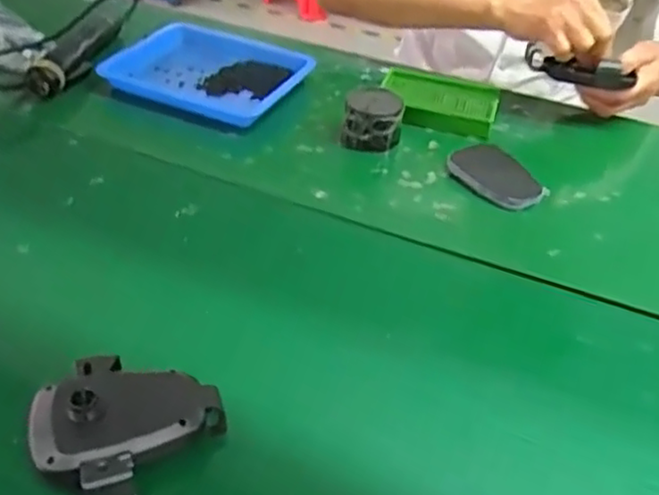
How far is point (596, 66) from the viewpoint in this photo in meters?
0.755

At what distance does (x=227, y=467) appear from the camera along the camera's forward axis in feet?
1.490

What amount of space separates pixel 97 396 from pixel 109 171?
0.983ft

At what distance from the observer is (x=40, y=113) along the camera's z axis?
2.547 ft

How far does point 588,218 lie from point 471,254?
0.138 m

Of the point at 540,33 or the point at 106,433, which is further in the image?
the point at 540,33

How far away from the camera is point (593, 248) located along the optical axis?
2.022 ft

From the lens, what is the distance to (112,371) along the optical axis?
44.0 centimetres

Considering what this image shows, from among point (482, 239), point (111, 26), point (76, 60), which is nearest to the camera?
point (482, 239)

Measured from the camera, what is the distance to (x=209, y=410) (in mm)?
439

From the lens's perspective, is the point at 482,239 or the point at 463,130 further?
the point at 463,130

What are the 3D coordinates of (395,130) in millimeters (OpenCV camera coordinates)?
(71, -127, 728)

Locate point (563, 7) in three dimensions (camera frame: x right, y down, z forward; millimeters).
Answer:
(250, -257, 722)

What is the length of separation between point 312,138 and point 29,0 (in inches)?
21.37

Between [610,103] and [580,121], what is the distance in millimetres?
60

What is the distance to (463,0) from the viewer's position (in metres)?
0.784

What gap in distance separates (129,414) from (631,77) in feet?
2.115

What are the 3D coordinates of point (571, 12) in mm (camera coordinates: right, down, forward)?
(258, -251, 721)

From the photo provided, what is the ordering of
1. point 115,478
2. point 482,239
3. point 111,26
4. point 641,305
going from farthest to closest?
point 111,26
point 482,239
point 641,305
point 115,478

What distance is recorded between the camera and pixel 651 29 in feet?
3.177

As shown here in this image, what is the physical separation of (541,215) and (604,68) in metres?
0.213

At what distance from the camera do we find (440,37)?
3.436ft
